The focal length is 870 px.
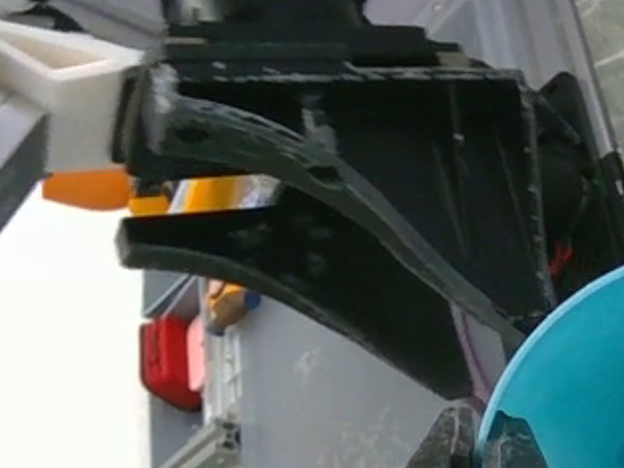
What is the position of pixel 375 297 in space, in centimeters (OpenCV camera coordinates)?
(2.2, 2.1, 29.2)

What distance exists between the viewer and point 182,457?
980mm

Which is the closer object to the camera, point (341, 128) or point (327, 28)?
point (341, 128)

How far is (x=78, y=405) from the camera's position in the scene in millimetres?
2654

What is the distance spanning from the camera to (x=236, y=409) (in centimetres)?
91.7

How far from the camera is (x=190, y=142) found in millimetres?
222

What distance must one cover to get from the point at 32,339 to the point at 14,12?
2.483 meters

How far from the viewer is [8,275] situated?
2.800m

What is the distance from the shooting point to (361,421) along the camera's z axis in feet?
2.339

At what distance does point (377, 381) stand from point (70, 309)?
88.41 inches

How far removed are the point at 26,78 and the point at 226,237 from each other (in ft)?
0.235

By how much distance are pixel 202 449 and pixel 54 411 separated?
5.895ft

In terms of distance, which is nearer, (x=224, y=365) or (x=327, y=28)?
(x=327, y=28)

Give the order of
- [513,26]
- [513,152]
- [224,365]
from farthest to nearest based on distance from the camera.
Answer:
[224,365] → [513,26] → [513,152]

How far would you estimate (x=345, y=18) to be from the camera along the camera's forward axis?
262mm

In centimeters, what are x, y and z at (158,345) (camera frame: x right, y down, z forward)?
(-43.5, 33.5, 271.5)

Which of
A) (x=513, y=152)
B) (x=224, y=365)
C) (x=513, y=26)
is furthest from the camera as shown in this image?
(x=224, y=365)

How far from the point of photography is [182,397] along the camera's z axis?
2.624m

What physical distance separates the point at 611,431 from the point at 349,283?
141 millimetres

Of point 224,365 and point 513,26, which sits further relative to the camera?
point 224,365

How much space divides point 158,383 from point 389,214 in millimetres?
2482

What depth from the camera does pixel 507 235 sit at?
0.239 m

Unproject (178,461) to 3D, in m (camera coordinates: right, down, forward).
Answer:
(-0.141, 0.249, 0.985)
